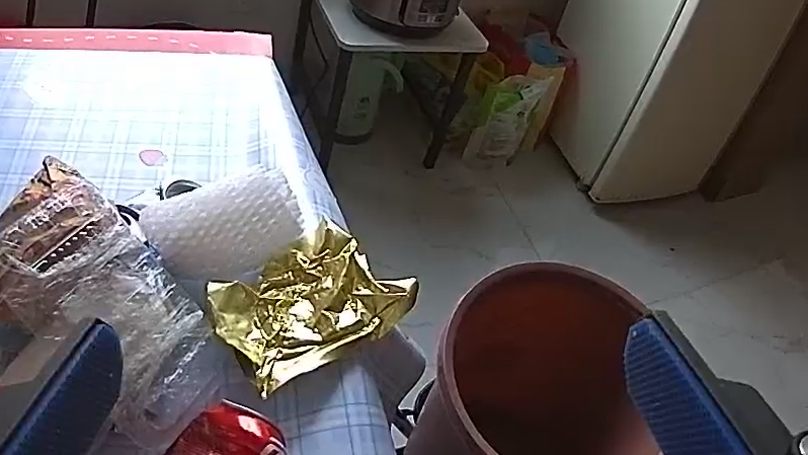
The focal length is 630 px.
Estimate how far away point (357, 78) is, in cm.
165.8
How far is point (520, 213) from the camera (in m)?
1.713
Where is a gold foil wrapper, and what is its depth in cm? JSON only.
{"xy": [318, 300], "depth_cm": 46.0}
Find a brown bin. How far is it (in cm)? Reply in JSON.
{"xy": [532, 429], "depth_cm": 71.4}
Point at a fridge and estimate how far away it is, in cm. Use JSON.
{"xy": [672, 30], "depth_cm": 142.6}
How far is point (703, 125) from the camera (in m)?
1.669
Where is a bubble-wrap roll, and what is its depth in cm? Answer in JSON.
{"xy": [217, 232], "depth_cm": 46.7}
